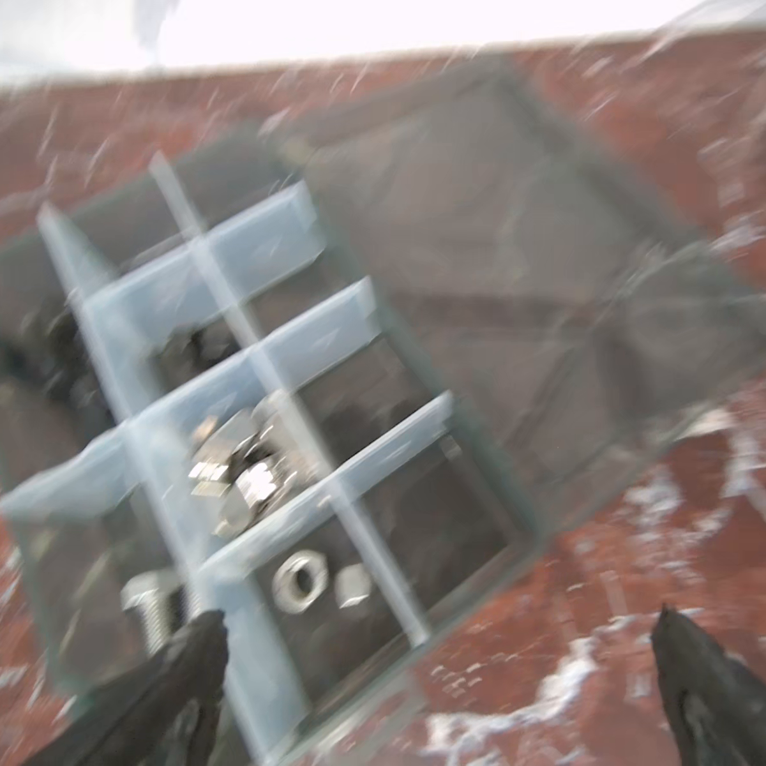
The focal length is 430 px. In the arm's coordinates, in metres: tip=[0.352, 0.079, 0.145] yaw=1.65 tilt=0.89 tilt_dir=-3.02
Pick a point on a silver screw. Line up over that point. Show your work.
Silver screw: pixel (147, 610)
Where the gripper would land: (443, 613)
Error right in the image ≈ -0.140 m
Error up in the image ≈ 0.002 m
Image right, in the arm's axes = (cos(yaw), sin(yaw)) = (cos(1.65), sin(1.65)) = (-0.079, 0.997)
Image up, in the arm's axes = (-sin(yaw), cos(yaw)) = (-0.997, -0.079)
Move = error right × image right + error up × image up = -0.140 × (-0.079, 0.997) + 0.002 × (-0.997, -0.079) = (0.009, -0.140) m
Target = tip + move = (0.352, 0.079) + (0.009, -0.140) = (0.361, -0.061) m
Length of the move = √(0.009² + (-0.140)²) = 0.140 m
Lined up before the move (within 0.02 m)? 0.140 ≥ 0.02, so no
